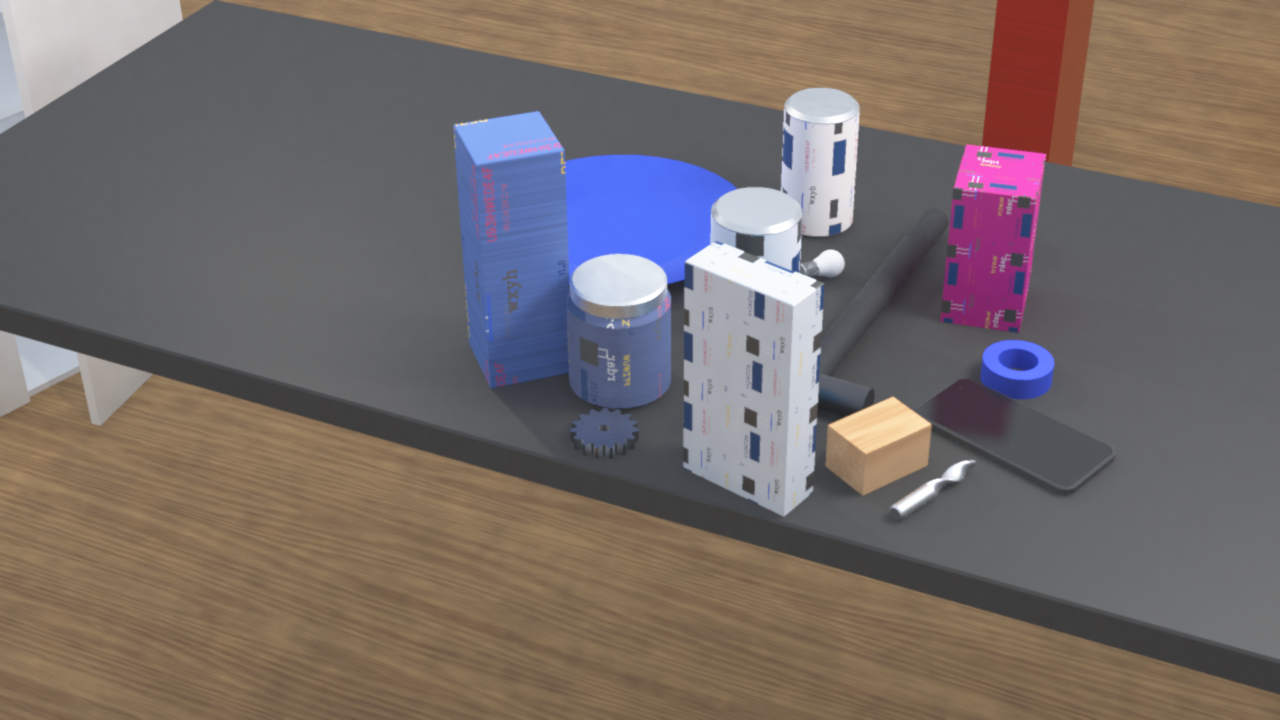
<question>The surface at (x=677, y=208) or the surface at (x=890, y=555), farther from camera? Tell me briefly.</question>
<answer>The surface at (x=677, y=208) is the farther one.</answer>
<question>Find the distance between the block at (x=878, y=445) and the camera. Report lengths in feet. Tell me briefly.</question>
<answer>Looks like 4.4 feet.</answer>
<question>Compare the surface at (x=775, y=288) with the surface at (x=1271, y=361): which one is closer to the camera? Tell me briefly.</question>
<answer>The surface at (x=775, y=288) is the nearer one.</answer>
